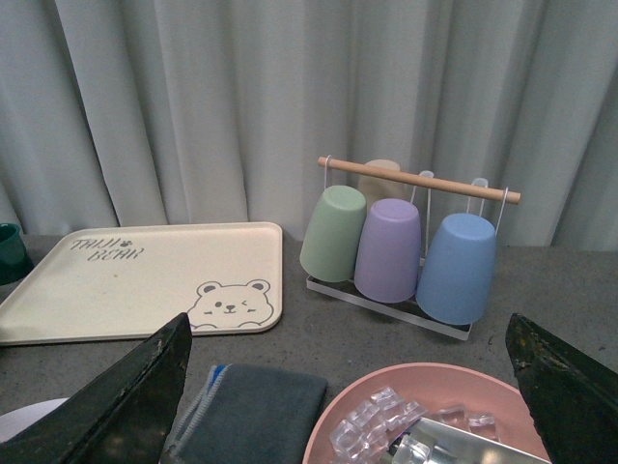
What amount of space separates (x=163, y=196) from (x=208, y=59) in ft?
0.83

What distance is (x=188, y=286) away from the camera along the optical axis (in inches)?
22.10

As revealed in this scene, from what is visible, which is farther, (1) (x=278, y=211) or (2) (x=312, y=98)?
(1) (x=278, y=211)

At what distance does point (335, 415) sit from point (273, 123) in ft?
1.42

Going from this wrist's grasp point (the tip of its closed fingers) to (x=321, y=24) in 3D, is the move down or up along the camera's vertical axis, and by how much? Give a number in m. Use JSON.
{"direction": "up", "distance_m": 0.301}

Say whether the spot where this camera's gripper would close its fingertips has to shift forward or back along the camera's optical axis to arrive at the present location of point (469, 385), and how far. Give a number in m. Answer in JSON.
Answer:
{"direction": "forward", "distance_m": 0.211}

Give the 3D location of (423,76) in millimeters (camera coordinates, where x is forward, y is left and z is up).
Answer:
(534, -159, 223)

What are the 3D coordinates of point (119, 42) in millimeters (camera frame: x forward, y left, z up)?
(522, 261, 267)

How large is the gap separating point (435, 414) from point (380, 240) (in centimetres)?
17.9

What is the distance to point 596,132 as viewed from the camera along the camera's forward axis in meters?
0.58

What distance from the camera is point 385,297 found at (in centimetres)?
44.8

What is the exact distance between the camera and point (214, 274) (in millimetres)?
587

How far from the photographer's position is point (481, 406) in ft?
1.02

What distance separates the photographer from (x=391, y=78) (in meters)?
0.55

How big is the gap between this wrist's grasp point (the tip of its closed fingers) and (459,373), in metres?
0.26

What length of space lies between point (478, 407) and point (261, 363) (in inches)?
9.12

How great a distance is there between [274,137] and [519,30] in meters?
0.36

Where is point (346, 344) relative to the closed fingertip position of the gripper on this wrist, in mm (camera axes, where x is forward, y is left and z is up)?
(366, -37, -108)

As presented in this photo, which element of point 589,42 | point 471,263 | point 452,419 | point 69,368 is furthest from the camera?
point 589,42

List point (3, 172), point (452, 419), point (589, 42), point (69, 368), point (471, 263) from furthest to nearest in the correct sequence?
point (3, 172)
point (589, 42)
point (69, 368)
point (471, 263)
point (452, 419)

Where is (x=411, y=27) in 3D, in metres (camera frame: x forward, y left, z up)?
(0.502, -0.135, 0.275)

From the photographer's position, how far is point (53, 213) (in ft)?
2.22

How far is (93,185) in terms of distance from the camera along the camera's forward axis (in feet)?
2.08

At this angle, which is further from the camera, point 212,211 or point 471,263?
point 212,211

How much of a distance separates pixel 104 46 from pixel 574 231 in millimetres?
788

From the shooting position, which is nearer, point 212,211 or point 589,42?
point 589,42

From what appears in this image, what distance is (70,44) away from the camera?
0.51 metres
